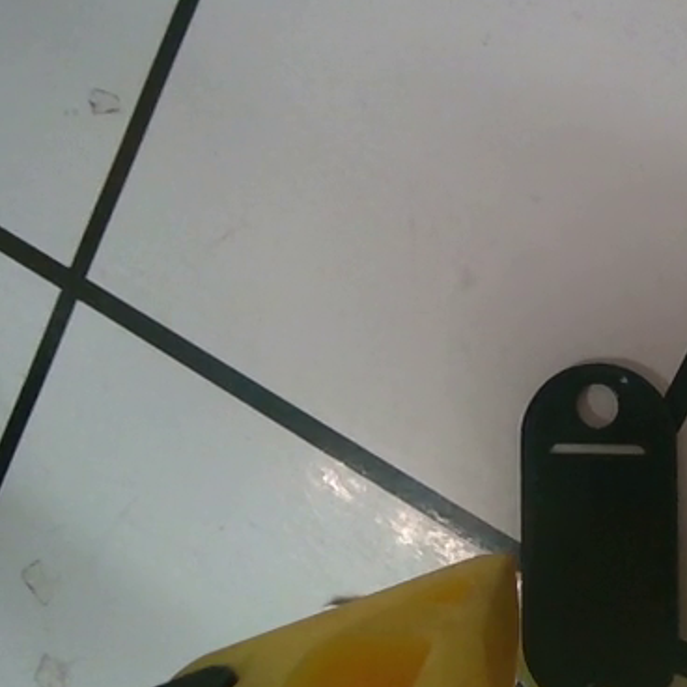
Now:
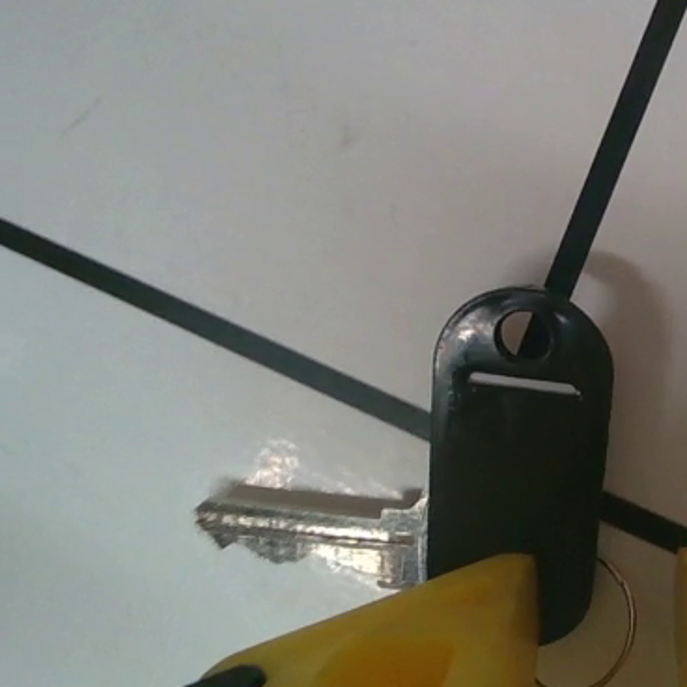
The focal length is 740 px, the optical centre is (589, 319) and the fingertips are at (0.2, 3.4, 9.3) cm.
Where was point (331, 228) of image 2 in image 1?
[445, 361]
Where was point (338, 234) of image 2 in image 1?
[451, 367]
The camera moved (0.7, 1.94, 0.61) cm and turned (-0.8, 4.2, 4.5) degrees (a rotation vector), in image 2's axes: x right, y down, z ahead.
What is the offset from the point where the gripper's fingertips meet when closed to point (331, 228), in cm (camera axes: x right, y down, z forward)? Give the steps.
Same point in image 1: (445, 361)
Lens distortion: small
With the camera's turn undone = (445, 361) rotated by (0.8, -4.2, -4.5) degrees = (391, 365)
Shift in y = 365 − 228 = 137 px
Pixels from centre = 365 − 319 = 46 px
Depth = (focal length × move down − pixels from centre × move ahead) ÷ shift = (740 × 1.94 − 46 × 0.61) ÷ 137 = (1435.6 − 28.06) ÷ 137 = 1407.54 ÷ 137 = 10.3 cm
Right of the camera = (x − centre x) × depth ÷ focal length = (331 − 589) × 10.3 ÷ 740 = -3.6 cm
Down from the camera = (y − centre y) × depth ÷ focal length = (228 − 319) × 10.3 ÷ 740 = -1.3 cm
Offset = (right, down, depth) − fingertips = (-3.6, -1.3, 10.3) − (0.2, 3.4, 9.3) = (-3.8, -4.7, 1.0) cm
Between the fingers? no
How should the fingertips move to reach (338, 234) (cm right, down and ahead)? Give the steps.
Same point in image 1: (451, 367)
Lens distortion: small
With the camera's turn undone = (451, 367) rotated by (0.8, -4.2, -4.5) degrees = (398, 370)
Shift in y = 370 − 234 = 136 px
Pixels from centre = 370 − 319 = 51 px
Depth = (focal length × move down − pixels from centre × move ahead) ÷ shift = (740 × 1.94 − 51 × 0.61) ÷ 136 = (1435.6 − 31.11) ÷ 136 = 1404.49 ÷ 136 = 10.3 cm
Right of the camera = (x − centre x) × depth ÷ focal length = (338 − 589) × 10.3 ÷ 740 = -3.5 cm
Down from the camera = (y − centre y) × depth ÷ focal length = (234 − 319) × 10.3 ÷ 740 = -1.2 cm
Offset = (right, down, depth) − fingertips = (-3.5, -1.2, 10.3) − (0.2, 3.4, 9.3) = (-3.7, -4.6, 1.0) cm
Between the fingers? no
